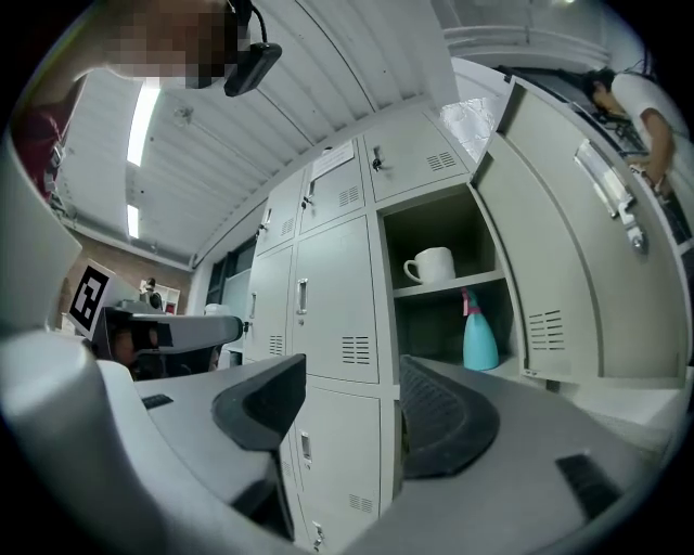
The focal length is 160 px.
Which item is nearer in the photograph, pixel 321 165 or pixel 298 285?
pixel 298 285

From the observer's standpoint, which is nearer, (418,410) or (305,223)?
(418,410)

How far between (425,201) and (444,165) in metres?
0.122

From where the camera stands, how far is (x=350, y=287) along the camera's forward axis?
1.308ft

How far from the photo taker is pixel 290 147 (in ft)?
5.016

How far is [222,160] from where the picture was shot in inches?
58.79

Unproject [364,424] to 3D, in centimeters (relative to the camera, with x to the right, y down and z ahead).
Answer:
(3.7, 32.3, 28.3)

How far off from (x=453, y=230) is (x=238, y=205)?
9.849ft

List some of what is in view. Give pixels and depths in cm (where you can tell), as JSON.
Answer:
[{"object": "open locker", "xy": [429, 232], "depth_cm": 50.1}, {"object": "locker door", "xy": [563, 249]}]

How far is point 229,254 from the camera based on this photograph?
310.4 centimetres

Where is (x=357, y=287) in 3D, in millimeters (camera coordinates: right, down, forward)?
(22, 28, 390)

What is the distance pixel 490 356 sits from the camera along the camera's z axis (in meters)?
0.275

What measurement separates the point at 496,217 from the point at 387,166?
0.344 metres

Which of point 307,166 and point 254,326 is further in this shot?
point 307,166

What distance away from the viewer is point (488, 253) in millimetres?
397

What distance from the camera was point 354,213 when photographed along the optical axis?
0.462 metres

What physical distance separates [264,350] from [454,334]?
0.724 meters

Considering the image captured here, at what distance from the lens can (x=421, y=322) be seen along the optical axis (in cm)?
64.7
